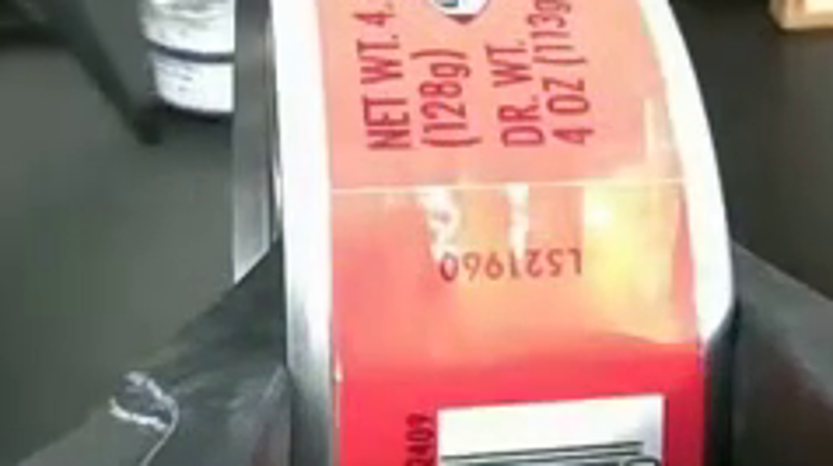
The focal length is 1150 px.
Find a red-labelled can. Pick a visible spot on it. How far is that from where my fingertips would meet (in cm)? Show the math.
Where the fingertips would meet: at (524, 292), depth ≈ 10.9 cm
Red-labelled can: at (491, 180), depth ≈ 8.5 cm
Forward = object depth − fingertip depth = 8.5 − 10.9 = -2.4 cm
Right of the fingertips ≈ -0.5 cm
Down from the fingertips ≈ -1.2 cm
Distance = √(forward² + right² + down²) = √((-2.4)² + (-0.5)² + (-1.2)²) = 2.7 cm
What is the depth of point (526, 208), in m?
0.084
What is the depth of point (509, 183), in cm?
8.5
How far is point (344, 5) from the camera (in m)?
0.093
